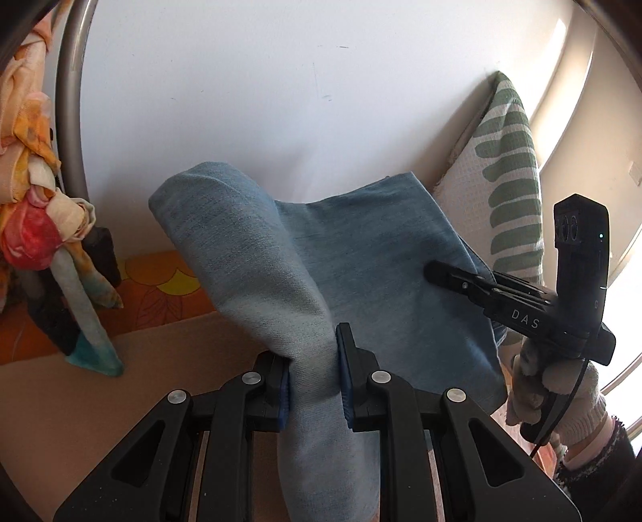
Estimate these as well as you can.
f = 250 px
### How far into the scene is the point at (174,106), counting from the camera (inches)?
The camera is 5.0 inches from the point at (174,106).

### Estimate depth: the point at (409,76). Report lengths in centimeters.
About 20.6 centimeters.

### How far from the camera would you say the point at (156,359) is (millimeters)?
Estimated at 148 millimeters.

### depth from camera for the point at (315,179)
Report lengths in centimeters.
Estimated at 26.2 centimeters.

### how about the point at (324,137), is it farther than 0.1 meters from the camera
yes

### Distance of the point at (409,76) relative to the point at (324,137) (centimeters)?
I get 13.2 centimeters.

